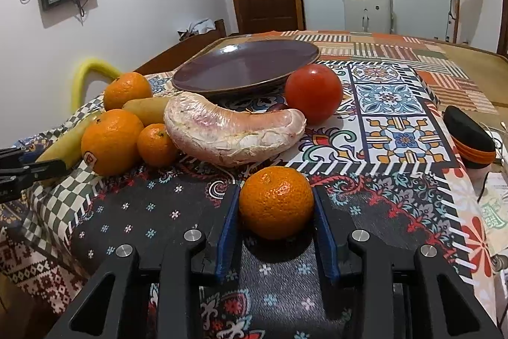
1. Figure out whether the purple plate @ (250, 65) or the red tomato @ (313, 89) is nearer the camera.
red tomato
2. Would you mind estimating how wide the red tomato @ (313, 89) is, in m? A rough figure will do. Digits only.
0.05
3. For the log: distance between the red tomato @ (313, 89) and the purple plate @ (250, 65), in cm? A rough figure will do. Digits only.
16
